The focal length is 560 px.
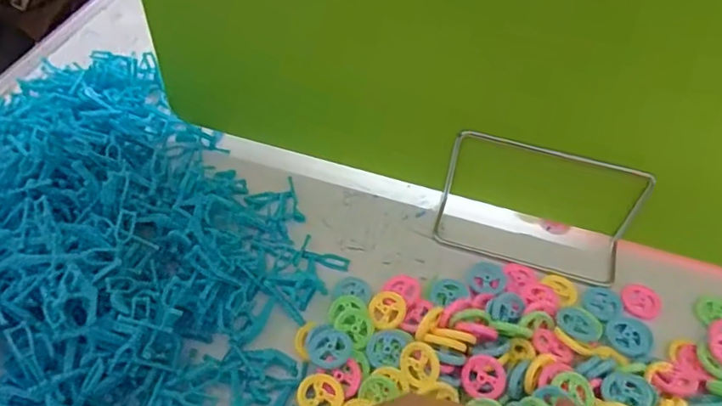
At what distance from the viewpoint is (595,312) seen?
16.96 inches

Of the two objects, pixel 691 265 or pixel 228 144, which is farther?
pixel 228 144

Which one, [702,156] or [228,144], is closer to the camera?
[702,156]

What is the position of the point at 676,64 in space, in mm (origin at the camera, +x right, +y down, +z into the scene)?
(263, -116, 467)

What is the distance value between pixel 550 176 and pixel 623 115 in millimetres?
81

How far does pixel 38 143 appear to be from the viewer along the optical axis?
15.93 inches

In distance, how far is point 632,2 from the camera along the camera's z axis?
0.47 m

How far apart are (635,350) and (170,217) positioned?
36.0 centimetres

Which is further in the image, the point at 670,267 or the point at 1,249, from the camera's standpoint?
the point at 670,267

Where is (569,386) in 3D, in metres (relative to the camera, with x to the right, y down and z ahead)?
(0.133, 0.117, 0.358)

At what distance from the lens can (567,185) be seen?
0.49 metres

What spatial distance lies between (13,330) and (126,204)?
4.36 inches

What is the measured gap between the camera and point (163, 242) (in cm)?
41.9

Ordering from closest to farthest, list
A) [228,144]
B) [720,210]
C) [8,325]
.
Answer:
[8,325]
[720,210]
[228,144]

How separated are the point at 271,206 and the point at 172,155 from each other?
109 millimetres

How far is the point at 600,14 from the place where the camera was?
0.48 m

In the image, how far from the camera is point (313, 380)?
0.37 m

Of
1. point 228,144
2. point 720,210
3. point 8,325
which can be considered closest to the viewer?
point 8,325

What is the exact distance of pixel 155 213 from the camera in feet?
1.42

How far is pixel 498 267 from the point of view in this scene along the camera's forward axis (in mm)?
452

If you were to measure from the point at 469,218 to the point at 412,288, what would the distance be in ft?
0.31

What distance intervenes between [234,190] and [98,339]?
0.17 m

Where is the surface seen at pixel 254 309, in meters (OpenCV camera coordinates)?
(-0.078, 0.078, 0.409)
